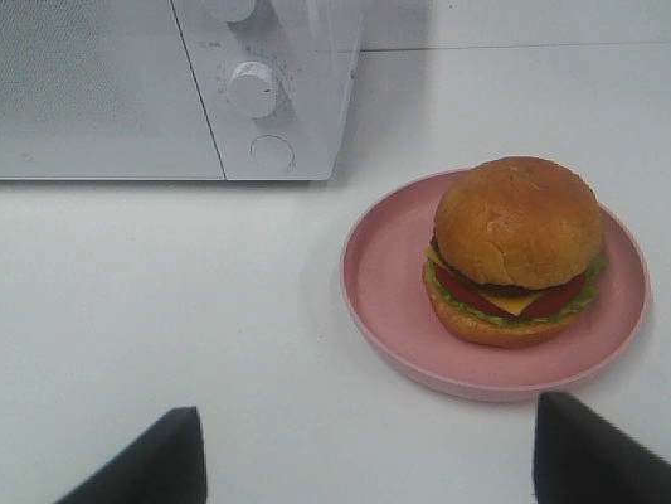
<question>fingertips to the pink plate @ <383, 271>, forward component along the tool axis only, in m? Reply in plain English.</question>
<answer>The axial distance from the jaws to the pink plate @ <383, 271> is 0.341 m.</answer>
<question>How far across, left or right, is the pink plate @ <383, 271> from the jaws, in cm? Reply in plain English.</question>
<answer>To be in line with the pink plate @ <383, 271>, the fingertips should slide 2.6 cm right.</answer>
